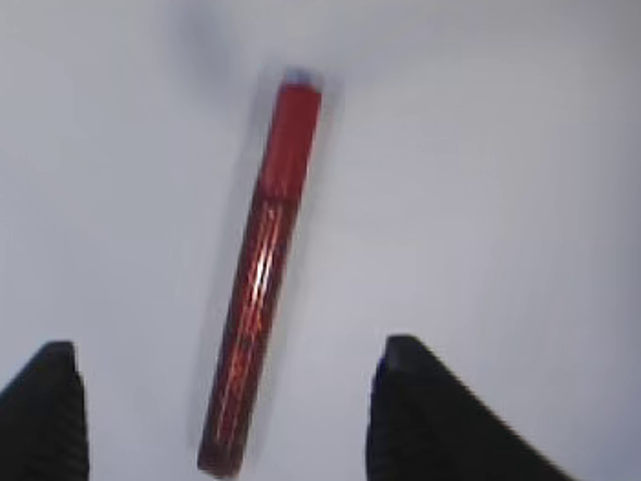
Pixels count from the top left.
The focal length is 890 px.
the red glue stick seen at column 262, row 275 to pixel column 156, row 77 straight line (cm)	6.6
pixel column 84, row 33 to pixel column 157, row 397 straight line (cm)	11.7
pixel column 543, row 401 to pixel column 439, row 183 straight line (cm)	7.2
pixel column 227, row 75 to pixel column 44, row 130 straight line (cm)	6.0
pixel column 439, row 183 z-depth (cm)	26.0
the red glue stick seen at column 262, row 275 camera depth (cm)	26.1
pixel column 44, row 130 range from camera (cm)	26.6
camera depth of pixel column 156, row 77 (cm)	25.8
